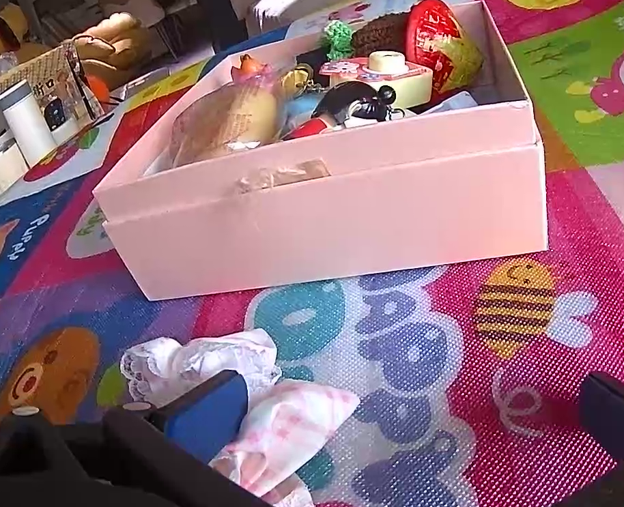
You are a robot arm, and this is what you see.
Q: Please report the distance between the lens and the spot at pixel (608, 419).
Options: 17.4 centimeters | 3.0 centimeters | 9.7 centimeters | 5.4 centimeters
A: 9.7 centimeters
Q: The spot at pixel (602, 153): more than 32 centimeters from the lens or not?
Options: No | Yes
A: No
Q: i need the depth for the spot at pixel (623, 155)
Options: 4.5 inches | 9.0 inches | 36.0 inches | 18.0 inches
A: 9.0 inches
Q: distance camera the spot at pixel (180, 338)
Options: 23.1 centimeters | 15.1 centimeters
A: 23.1 centimeters
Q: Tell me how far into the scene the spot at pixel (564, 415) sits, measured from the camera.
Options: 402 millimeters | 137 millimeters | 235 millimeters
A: 137 millimeters
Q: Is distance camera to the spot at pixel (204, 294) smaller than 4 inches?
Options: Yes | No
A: No
